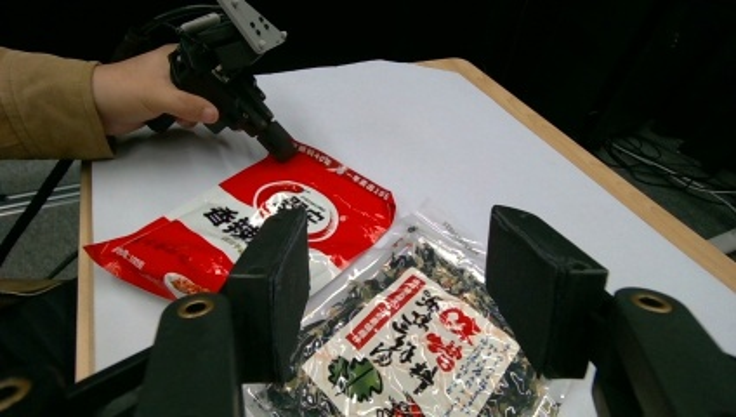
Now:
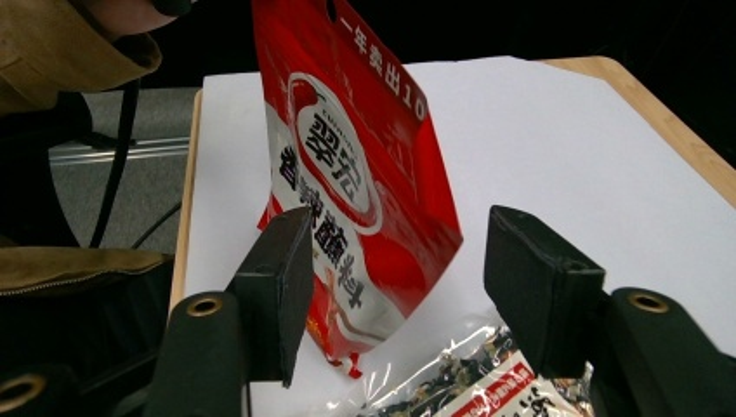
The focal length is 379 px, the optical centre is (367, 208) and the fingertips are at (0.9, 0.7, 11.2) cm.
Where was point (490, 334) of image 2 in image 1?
[385, 259]
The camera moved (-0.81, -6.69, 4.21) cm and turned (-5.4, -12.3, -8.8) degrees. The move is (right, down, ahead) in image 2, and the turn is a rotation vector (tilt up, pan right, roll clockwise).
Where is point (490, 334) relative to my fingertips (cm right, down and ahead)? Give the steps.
Match in image 1: (385, 259)
Lens distortion: small
Corrected for the turn = (385, 259) rotated by (5.4, 12.3, 8.8) degrees = (462, 233)
Shift in y = 233 − 334 = -101 px
Pixels from centre = 233 − 208 = 25 px
Depth = (focal length × move down − pixels from centre × move ahead) ÷ shift = (379 × (-6.69) − 25 × 4.21) ÷ (-101) = (-2535.51 − 105.25) ÷ (-101) = -2640.76 ÷ (-101) = 26.1 cm
Right of the camera = (x − centre x) × depth ÷ focal length = (490 − 367) × 26.1 ÷ 379 = 8.5 cm
Down from the camera = (y − centre y) × depth ÷ focal length = (334 − 208) × 26.1 ÷ 379 = 8.7 cm
From the fingertips = (right, down, depth) − fingertips = (8.5, 8.7, 26.1) − (0.9, 0.7, 11.2) = (7.6, 8.0, 14.9) cm
Would the fingertips close on that exact spot? no
